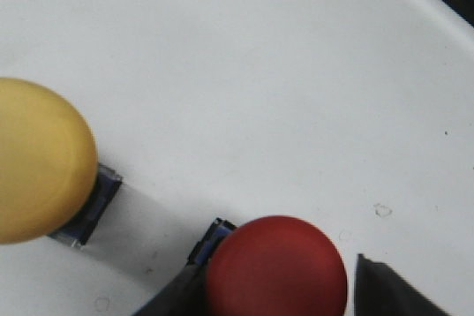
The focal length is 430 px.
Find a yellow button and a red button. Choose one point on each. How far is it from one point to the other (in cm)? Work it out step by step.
Yellow button: pixel (48, 149), depth ≈ 10.0 cm
Red button: pixel (277, 278), depth ≈ 11.2 cm
Difference in the image plane ≈ 6.2 cm
Depth difference = 11.2 - 10.0 = 1.2 cm
Distance = √(difference in the image plane² + depth difference²) = √(6.2² + 1.2²) = 6.3 cm
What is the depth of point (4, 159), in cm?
9.7
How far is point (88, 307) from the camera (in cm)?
16.5
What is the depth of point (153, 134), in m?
0.181
